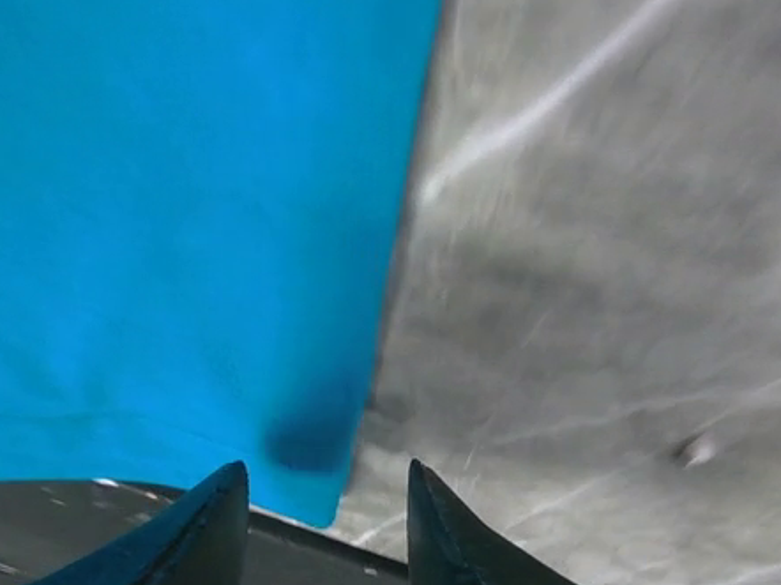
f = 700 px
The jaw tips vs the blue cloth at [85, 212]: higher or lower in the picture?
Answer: lower
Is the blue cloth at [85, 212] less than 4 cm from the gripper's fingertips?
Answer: no
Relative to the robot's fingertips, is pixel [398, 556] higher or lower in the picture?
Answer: lower
